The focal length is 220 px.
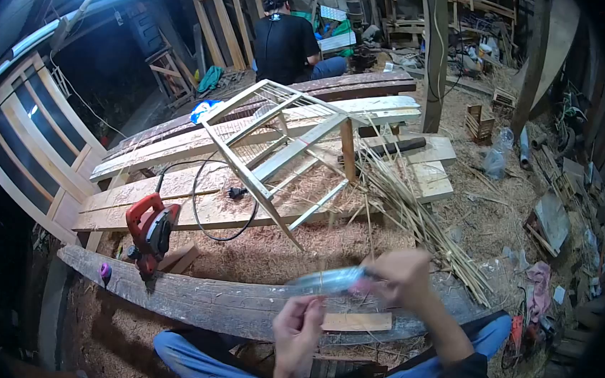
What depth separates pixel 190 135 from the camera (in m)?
0.904

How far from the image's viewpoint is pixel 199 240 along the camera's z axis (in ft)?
3.315

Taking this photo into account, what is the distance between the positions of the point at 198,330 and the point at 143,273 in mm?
240

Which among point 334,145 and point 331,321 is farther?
point 334,145

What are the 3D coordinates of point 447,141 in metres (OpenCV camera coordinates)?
(0.476, -0.149, 0.592)

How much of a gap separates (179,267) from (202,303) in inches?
24.92

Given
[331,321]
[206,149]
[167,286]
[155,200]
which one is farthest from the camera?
[206,149]

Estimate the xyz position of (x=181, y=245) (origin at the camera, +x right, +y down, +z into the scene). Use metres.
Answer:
(-0.642, 0.305, 1.017)

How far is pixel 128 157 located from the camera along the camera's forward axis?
3.141 feet

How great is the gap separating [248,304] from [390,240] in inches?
28.62

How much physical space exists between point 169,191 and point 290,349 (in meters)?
0.709

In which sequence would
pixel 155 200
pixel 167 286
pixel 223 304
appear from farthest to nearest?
1. pixel 155 200
2. pixel 167 286
3. pixel 223 304

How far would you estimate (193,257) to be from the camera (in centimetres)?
94.8

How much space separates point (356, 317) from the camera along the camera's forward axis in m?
0.362

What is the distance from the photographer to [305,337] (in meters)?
0.246

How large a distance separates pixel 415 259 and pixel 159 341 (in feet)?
2.066

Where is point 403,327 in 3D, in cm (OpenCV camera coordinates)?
(20.1, 27.1, 33.5)

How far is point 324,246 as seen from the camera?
3.059 ft

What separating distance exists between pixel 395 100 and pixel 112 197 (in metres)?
1.391

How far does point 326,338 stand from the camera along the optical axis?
35.4 centimetres

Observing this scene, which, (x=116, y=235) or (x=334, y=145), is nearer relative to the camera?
(x=334, y=145)

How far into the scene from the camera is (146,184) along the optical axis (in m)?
0.774
